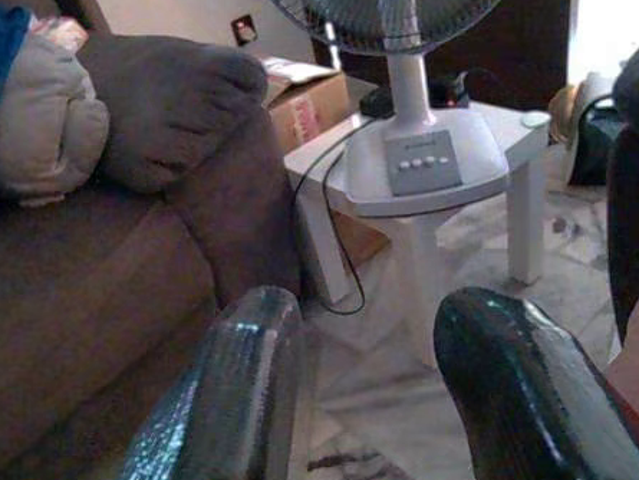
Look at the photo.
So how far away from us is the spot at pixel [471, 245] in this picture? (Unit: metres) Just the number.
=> 1.256
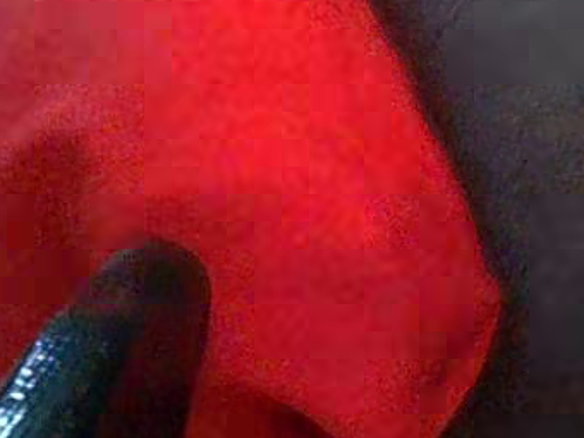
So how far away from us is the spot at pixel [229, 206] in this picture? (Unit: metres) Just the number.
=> 0.112
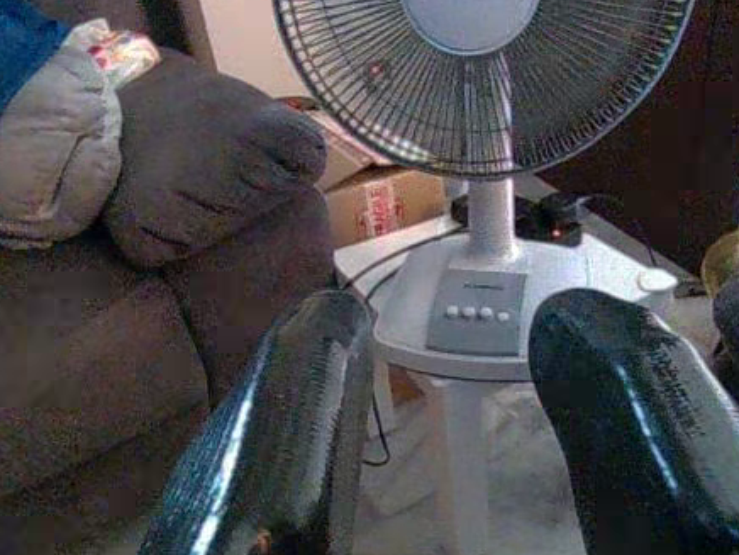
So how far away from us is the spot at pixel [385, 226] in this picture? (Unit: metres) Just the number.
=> 1.047
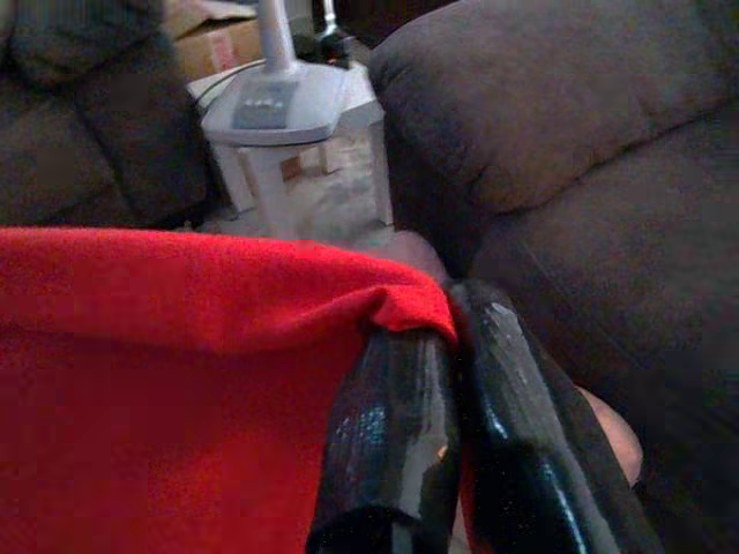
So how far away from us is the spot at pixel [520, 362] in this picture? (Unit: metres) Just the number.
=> 0.065
